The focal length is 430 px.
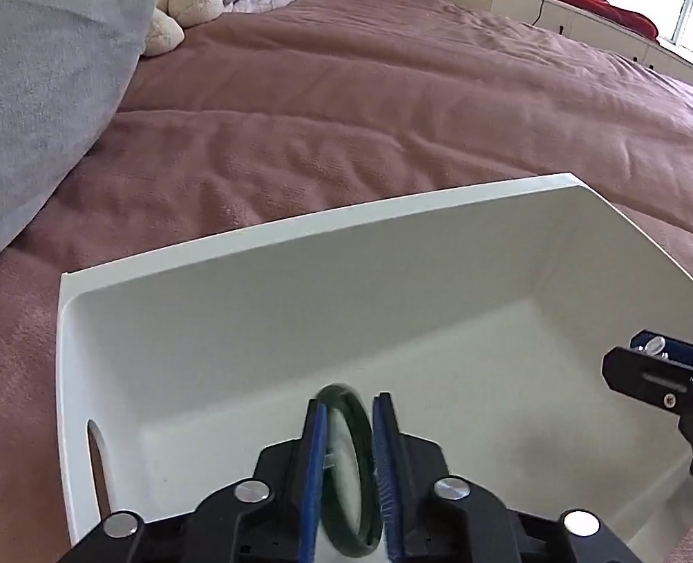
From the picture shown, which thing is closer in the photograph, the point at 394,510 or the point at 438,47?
the point at 394,510

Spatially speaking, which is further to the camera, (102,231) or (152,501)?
(102,231)

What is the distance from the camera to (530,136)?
0.404 metres

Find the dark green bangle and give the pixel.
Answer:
(349, 490)

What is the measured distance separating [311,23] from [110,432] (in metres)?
0.617

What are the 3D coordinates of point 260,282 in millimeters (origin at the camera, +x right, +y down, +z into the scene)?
(-36, 0, 174)

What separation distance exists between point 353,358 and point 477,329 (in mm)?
89

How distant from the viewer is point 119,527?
0.059 m

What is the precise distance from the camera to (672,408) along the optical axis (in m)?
0.108

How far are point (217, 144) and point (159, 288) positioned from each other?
0.844ft

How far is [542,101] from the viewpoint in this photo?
467 mm

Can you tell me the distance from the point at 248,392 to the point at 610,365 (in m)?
0.175

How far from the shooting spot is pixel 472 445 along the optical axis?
207 mm

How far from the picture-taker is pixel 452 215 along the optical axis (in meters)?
0.199

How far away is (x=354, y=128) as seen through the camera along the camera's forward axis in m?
0.396

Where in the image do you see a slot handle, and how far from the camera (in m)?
(99, 452), 0.130 m

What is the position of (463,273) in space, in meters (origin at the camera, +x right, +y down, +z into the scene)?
(0.066, -0.005, 0.231)

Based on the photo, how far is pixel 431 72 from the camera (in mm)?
483
